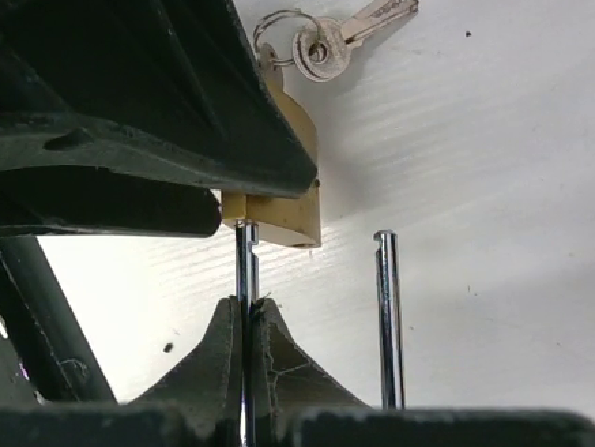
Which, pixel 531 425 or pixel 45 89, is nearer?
pixel 531 425

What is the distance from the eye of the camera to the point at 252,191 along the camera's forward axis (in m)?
0.141

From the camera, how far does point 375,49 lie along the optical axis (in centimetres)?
19.4

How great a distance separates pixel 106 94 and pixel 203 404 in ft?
0.214

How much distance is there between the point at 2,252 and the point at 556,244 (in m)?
0.268

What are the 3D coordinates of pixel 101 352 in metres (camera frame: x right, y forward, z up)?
(-0.099, 0.259, -0.065)

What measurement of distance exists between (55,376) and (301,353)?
0.783ft

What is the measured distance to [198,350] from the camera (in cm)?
10.0

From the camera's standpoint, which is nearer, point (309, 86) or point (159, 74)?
point (159, 74)

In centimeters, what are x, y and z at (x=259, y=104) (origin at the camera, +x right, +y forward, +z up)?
(-1.0, 14.5, 3.2)

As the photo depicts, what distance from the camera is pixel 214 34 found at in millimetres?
136

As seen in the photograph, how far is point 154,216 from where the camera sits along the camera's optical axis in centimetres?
16.8

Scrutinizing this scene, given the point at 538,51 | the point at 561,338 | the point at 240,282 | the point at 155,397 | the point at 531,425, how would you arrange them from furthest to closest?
1. the point at 561,338
2. the point at 538,51
3. the point at 240,282
4. the point at 155,397
5. the point at 531,425

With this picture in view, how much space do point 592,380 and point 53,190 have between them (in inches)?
7.94

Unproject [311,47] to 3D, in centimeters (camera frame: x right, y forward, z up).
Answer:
(0.4, 18.9, 6.1)

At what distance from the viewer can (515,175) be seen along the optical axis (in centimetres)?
19.4

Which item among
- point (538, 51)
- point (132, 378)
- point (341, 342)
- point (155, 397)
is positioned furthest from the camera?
point (132, 378)

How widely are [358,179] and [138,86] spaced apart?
111mm

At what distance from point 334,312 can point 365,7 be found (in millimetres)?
117

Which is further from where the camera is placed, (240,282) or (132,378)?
(132,378)

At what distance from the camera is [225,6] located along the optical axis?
13.3 centimetres

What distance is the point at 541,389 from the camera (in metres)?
0.210

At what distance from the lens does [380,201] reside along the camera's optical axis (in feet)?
0.679
